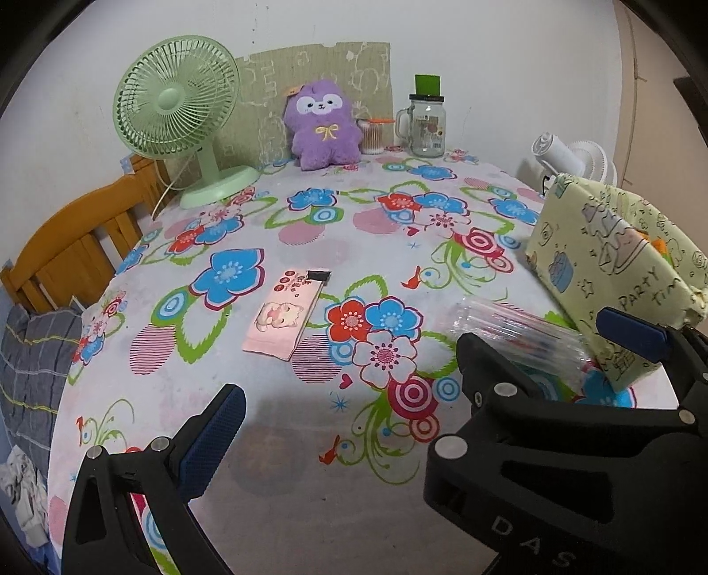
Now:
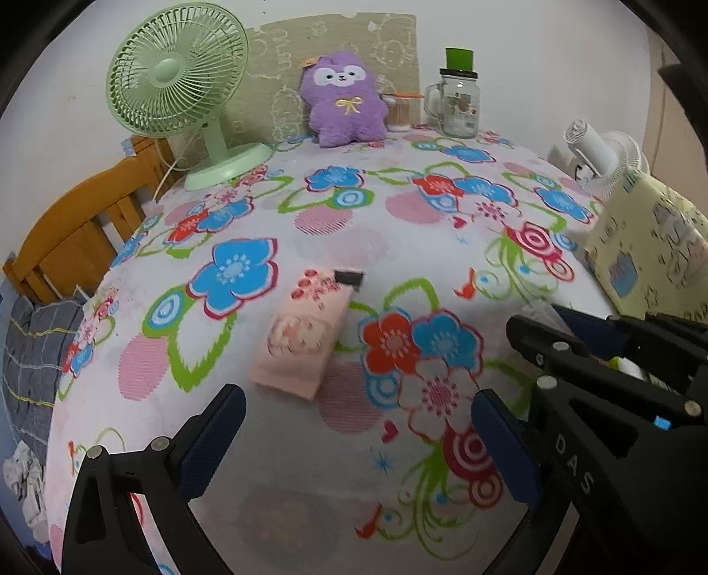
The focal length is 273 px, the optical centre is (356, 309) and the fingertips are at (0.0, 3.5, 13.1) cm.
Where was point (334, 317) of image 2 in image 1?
[306, 302]
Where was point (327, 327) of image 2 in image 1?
[301, 310]
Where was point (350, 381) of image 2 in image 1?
[317, 347]
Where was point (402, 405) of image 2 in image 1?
[355, 363]
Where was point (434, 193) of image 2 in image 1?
[394, 209]
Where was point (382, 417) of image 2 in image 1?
[340, 371]
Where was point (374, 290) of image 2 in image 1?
[338, 284]
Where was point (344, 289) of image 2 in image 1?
[315, 283]
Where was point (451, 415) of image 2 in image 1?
[393, 369]
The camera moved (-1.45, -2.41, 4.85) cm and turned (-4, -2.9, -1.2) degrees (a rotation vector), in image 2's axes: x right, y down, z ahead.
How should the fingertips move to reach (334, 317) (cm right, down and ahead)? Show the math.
In image 1: (306, 302)
Lens distortion: small
Corrected for the turn = (306, 302) rotated by (4, 2.9, 1.2) degrees = (320, 282)
Parallax in y = 282 - 317 = -35 px
Pixels from centre = 282 - 309 = -27 px
Depth = (focal length × move down - pixels from centre × move ahead) / parallax = (273 × (-2.41) - (-27) × 4.85) / (-35) = (-657.93 - (-130.95)) / (-35) = -526.98 / (-35) = 15.1 cm
Right of the camera = (x - centre x) × depth / focal length = (334 - 356) × 15.1 / 273 = -1.2 cm
Down from the camera = (y - centre y) × depth / focal length = (317 - 309) × 15.1 / 273 = 0.4 cm
From the fingertips = (right, down, depth) - fingertips = (-1.2, 0.4, 15.1) - (0.0, 3.5, 13.1) = (-1.2, -3.1, 2.0) cm
Between the fingers? no
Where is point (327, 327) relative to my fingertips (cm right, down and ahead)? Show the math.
In image 1: (301, 310)
Lens distortion: small
Corrected for the turn = (301, 310) rotated by (4, 2.9, 1.2) degrees = (315, 290)
Parallax in y = 290 - 327 = -37 px
Pixels from centre = 290 - 309 = -19 px
Depth = (focal length × move down - pixels from centre × move ahead) / parallax = (273 × (-2.41) - (-19) × 4.85) / (-37) = (-657.93 - (-92.15)) / (-37) = -565.78 / (-37) = 15.3 cm
Right of the camera = (x - centre x) × depth / focal length = (327 - 356) × 15.3 / 273 = -1.6 cm
Down from the camera = (y - centre y) × depth / focal length = (327 - 309) × 15.3 / 273 = 1.0 cm
From the fingertips = (right, down, depth) - fingertips = (-1.6, 1.0, 15.3) - (0.0, 3.5, 13.1) = (-1.6, -2.5, 2.2) cm
Between the fingers? no
